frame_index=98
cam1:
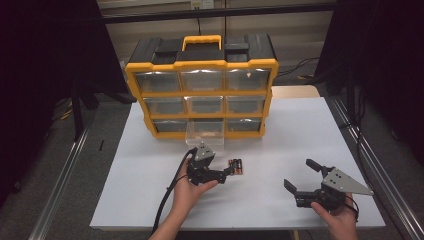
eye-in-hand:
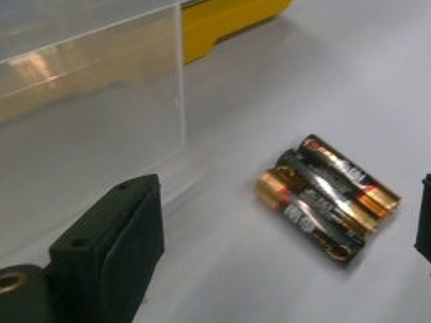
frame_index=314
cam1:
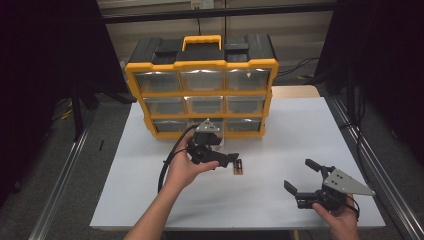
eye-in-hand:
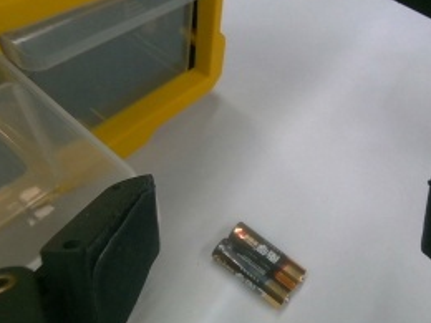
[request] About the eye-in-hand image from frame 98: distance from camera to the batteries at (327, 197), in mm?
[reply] 150
